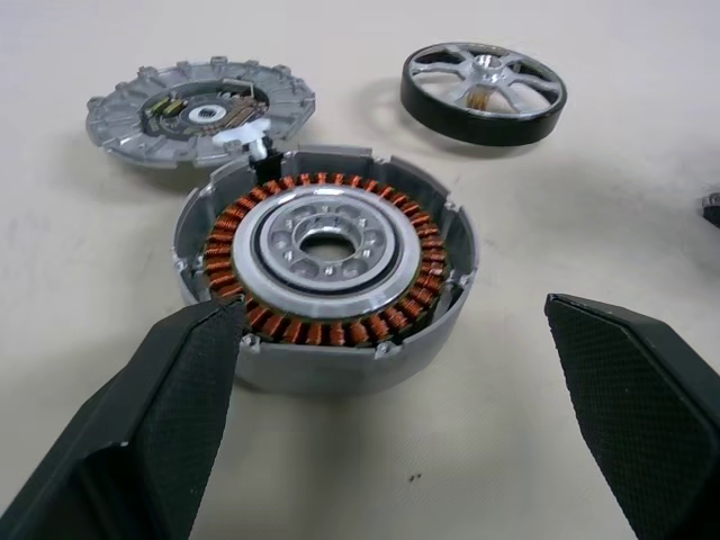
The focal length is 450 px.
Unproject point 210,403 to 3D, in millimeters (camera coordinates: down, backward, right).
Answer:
(24, -80, -27)

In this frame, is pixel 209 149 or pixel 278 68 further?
pixel 278 68

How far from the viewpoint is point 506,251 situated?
0.179 meters

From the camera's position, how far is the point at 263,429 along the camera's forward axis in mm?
123

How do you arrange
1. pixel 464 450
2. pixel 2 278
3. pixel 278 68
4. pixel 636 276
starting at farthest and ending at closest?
pixel 278 68 → pixel 636 276 → pixel 2 278 → pixel 464 450

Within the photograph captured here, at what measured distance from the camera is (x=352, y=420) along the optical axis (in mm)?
127

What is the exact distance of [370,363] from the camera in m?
0.112

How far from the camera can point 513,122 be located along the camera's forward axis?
0.202m

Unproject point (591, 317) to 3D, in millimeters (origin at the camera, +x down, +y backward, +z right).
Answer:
(9, -84, 44)

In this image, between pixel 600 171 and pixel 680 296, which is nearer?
pixel 680 296

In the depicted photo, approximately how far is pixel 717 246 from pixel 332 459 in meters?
0.188

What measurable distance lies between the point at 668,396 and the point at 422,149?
18.2cm

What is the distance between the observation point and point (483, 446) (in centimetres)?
12.4

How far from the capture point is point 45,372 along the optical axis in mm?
129

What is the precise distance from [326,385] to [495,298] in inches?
2.94

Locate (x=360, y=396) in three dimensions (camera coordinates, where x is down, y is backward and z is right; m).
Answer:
(0.037, -0.132, 0.000)

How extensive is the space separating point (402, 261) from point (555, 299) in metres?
0.051

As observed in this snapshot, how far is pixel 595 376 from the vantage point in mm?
83

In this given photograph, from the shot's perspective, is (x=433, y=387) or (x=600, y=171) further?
(x=600, y=171)

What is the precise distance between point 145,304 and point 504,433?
4.78 inches

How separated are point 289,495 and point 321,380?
0.097 feet

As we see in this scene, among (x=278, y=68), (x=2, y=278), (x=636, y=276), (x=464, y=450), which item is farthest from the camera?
(x=278, y=68)

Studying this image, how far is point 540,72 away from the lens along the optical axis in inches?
9.38
